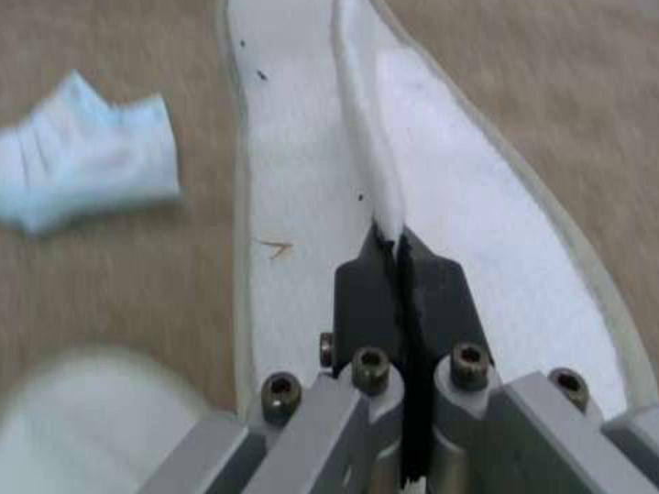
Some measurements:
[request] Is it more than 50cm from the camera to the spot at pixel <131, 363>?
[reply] no
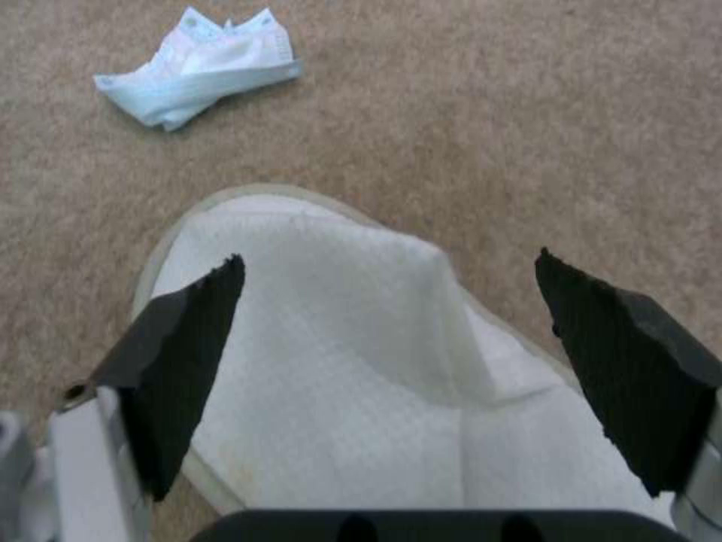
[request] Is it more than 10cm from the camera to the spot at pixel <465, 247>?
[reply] yes
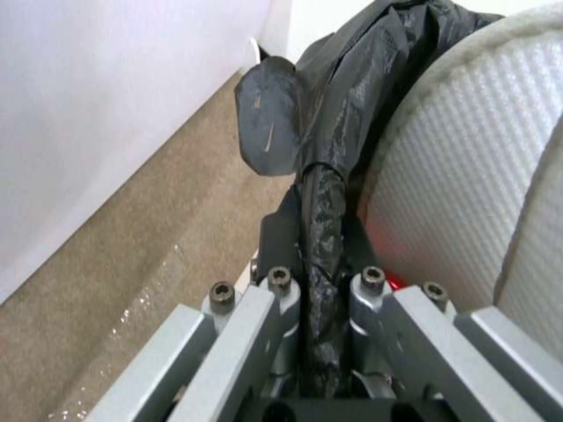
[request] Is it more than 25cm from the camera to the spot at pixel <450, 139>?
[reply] no
